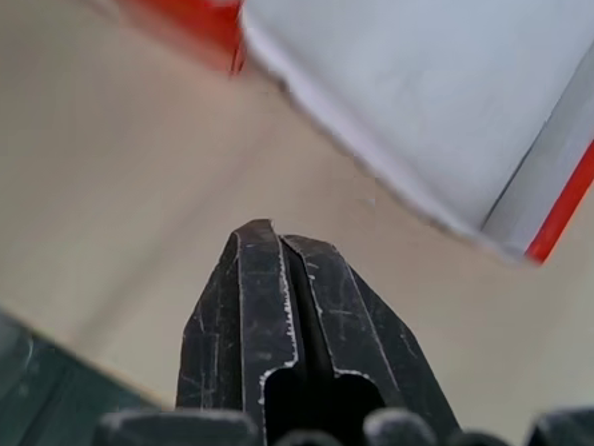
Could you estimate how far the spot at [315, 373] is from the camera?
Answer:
6.2 centimeters
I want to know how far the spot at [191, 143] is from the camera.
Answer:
18.5 centimeters
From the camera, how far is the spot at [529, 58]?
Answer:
18.0 centimeters
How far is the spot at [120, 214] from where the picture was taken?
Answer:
18.1 centimeters
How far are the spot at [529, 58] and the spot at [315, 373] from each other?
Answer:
15.6 centimeters
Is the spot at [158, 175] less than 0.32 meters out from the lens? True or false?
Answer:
True
